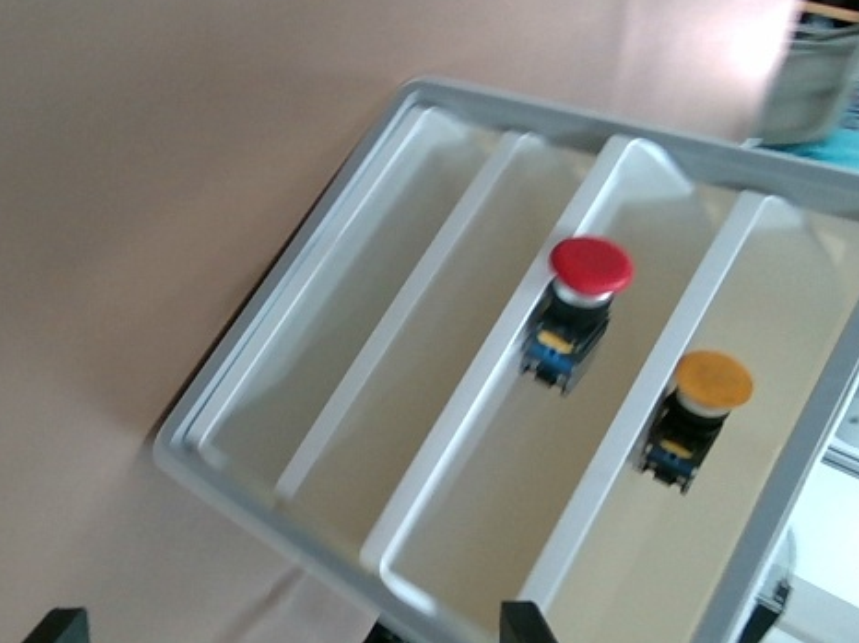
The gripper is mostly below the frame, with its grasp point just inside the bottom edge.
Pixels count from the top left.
Which vertical adjustment, up or down in the camera picture, aims the jaws straight at the red-capped button at [592, 266]? Up
Exercise: find the lateral displacement from the fingertips to the red-capped button at [592, 266]. In mm, please. Right 125 millimeters
How far ahead of the fingertips is the red-capped button at [592, 266], measured along the gripper's pointing direction? In mm, please. 174 millimeters
